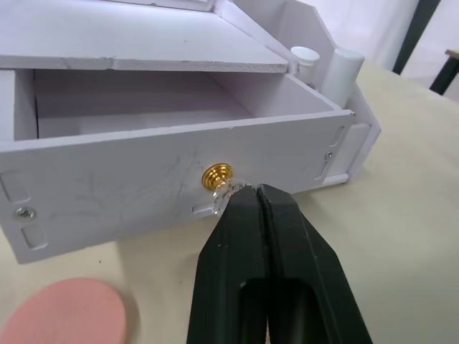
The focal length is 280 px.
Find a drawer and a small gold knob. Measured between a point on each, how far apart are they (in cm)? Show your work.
Drawer: at (165, 183), depth ≈ 10.5 cm
Small gold knob: at (217, 175), depth ≈ 11.1 cm
Gap across the image ≈ 1.9 cm
Depth gap = 11.1 - 10.5 = 0.6 cm
Total distance = √(gap across the image² + depth gap²) = √(1.9² + 0.6²) = 2.0 cm
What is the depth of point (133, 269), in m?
0.172
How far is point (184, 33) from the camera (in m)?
0.179
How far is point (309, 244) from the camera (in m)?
0.066
